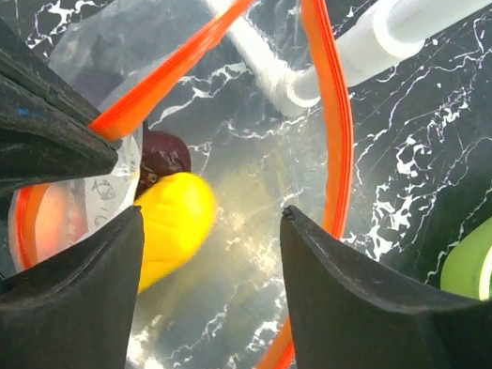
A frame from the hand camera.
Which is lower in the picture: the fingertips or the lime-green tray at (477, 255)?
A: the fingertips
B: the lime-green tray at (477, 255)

B

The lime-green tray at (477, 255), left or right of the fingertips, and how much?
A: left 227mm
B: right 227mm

B

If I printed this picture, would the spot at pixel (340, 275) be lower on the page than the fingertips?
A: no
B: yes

B

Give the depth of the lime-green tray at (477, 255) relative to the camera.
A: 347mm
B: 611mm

A

